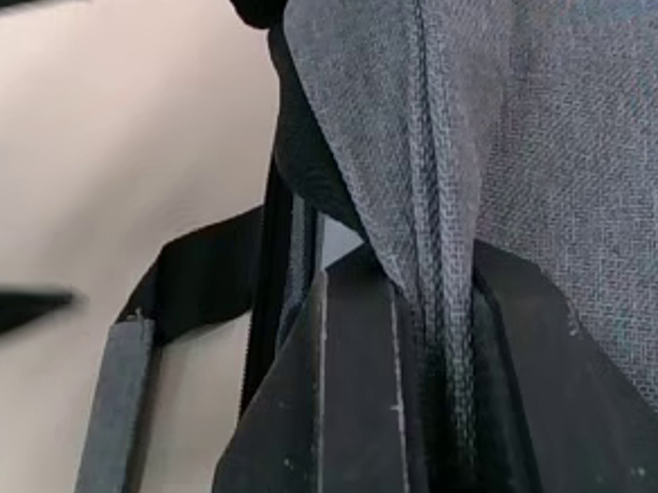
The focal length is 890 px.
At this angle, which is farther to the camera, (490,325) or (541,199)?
(541,199)

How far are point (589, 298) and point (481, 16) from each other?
3.5cm

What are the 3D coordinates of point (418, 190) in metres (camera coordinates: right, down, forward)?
(0.008, -0.005, 0.083)

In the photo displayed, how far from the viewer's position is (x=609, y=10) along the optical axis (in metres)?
0.128

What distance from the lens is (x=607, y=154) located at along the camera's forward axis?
0.114 m

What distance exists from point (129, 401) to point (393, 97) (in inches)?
7.64

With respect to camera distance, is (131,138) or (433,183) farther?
(131,138)

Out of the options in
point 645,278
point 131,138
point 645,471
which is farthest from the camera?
point 131,138

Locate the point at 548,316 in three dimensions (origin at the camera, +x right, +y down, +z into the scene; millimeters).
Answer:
(19, 6, 76)

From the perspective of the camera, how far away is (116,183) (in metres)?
0.318

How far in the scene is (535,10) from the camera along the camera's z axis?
0.130m

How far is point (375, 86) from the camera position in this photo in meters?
0.092

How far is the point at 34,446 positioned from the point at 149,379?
40 mm

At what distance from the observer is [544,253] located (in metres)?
0.107

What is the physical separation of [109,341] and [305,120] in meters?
0.193

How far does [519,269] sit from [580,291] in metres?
0.025

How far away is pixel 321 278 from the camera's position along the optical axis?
8.4 centimetres

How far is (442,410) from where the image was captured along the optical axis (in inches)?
2.97

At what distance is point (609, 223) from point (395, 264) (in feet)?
0.130

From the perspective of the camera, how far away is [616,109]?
0.117 metres

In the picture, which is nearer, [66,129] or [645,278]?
[645,278]

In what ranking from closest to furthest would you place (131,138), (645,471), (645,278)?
(645,471) < (645,278) < (131,138)

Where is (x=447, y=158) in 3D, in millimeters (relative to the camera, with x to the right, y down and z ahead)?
(11, -8, 83)
